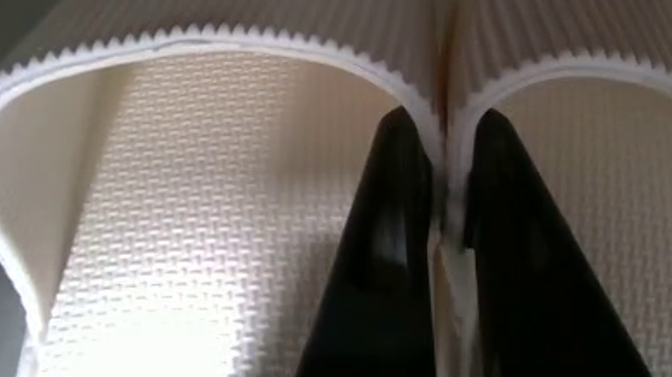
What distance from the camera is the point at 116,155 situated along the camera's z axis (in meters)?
0.16

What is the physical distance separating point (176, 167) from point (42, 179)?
3.1cm

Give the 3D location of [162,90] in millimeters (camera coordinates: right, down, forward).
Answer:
(-47, -27, 163)

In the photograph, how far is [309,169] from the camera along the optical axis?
152mm

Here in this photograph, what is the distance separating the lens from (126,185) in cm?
15.8

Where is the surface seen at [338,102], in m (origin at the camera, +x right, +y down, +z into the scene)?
(0.001, -0.023, 0.151)

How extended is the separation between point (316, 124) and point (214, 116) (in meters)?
0.03

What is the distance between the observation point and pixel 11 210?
0.451ft

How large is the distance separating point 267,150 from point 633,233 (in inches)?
3.74

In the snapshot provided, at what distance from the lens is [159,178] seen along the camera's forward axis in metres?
0.16

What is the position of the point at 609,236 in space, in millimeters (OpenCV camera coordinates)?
(66, 12, 132)

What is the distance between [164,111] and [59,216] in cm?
3.7

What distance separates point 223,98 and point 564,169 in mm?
92

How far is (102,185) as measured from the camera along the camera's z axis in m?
0.16

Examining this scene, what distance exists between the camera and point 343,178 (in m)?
0.15

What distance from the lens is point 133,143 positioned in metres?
0.16

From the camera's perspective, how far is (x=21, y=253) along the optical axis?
137mm
